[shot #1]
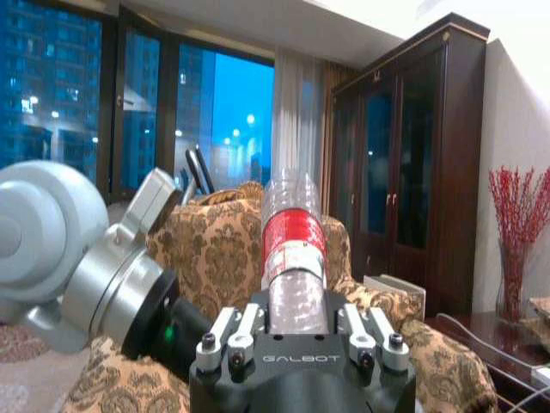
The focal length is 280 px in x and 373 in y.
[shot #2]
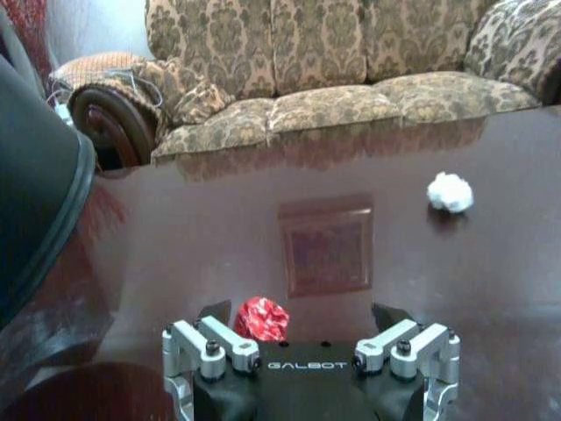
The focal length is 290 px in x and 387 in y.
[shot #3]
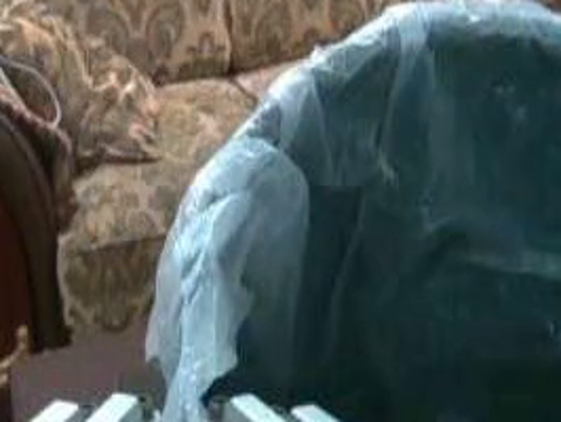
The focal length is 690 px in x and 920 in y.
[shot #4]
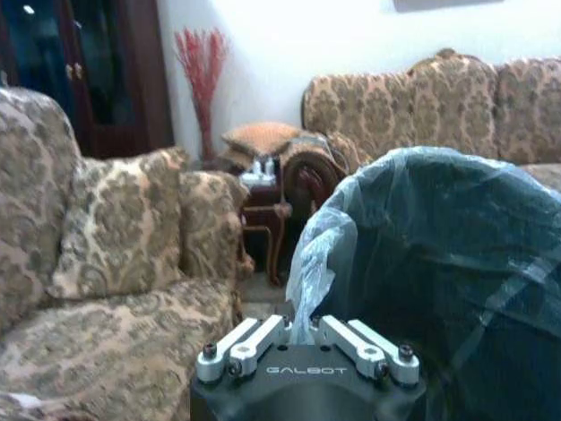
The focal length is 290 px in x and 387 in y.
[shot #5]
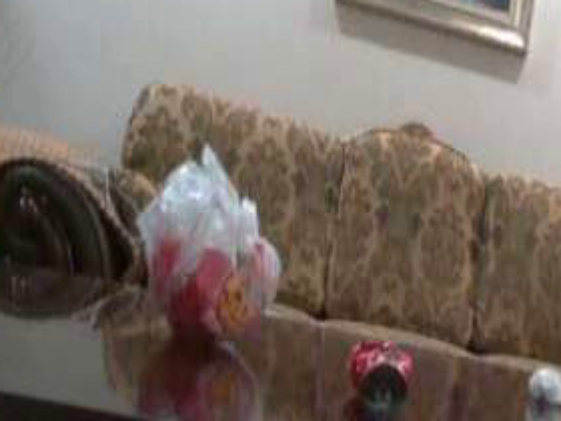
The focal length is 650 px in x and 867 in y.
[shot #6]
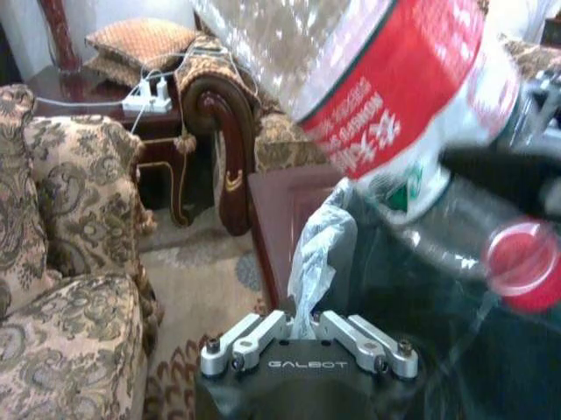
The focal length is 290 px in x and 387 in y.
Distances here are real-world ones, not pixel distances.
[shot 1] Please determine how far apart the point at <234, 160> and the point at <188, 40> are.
Around 1.09 m.
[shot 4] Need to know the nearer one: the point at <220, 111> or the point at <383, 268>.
The point at <383, 268>.
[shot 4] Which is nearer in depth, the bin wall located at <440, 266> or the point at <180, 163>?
The bin wall located at <440, 266>.
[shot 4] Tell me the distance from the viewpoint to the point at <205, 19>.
Around 2.23 m.
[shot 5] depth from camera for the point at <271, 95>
Around 2.66 m.
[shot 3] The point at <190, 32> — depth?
Around 1.72 m.
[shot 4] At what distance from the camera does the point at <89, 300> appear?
Around 0.91 m.
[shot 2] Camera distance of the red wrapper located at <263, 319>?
Around 0.29 m.
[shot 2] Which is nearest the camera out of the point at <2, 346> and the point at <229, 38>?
The point at <2, 346>.
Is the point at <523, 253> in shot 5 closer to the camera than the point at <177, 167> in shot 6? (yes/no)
No.
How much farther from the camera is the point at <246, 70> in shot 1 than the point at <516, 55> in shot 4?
1.21 m.
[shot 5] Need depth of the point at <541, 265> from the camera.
Around 2.20 m.
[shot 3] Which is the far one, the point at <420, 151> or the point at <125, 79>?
The point at <125, 79>.
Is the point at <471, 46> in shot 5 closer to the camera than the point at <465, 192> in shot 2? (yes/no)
No.
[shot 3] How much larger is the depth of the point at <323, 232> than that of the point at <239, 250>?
Around 0.04 m.
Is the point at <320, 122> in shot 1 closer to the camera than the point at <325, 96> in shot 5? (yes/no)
No.
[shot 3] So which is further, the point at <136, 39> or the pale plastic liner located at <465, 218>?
The point at <136, 39>.
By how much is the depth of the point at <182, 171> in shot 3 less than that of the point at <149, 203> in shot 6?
0.25 m.
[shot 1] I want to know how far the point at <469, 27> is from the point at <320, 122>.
Around 1.70 m.
